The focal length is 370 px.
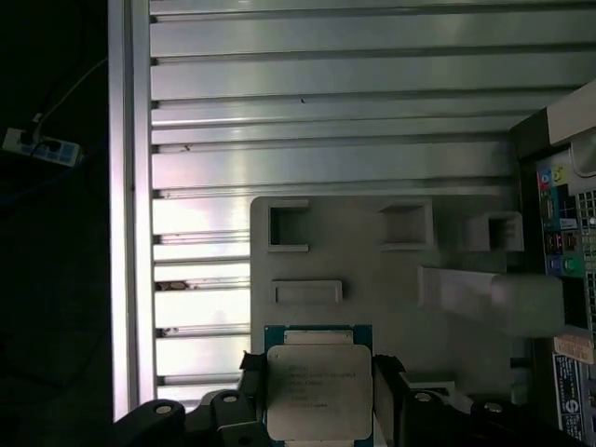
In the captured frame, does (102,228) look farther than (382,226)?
Yes

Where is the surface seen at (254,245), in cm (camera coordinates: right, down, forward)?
(-3.5, 1.4, 31.1)

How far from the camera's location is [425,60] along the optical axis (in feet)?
1.075

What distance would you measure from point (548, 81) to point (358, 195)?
0.657 ft

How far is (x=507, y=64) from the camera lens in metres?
0.328

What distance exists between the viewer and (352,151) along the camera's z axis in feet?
1.057

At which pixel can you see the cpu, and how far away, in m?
(318, 392), 0.148 m

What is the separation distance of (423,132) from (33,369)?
129.9 cm

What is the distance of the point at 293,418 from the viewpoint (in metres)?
0.147

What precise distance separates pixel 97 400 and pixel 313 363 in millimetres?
1222

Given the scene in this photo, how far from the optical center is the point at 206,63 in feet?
1.072

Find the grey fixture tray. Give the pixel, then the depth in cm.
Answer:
(372, 270), 31.0 cm

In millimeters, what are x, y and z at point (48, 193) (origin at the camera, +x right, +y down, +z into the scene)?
(-760, -110, 1120)

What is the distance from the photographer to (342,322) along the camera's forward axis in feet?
1.007

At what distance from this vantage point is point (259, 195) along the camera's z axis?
320 mm

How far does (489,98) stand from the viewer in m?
0.327

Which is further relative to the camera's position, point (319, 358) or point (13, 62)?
point (13, 62)

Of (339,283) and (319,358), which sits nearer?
(319,358)

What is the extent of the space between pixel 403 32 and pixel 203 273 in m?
0.279
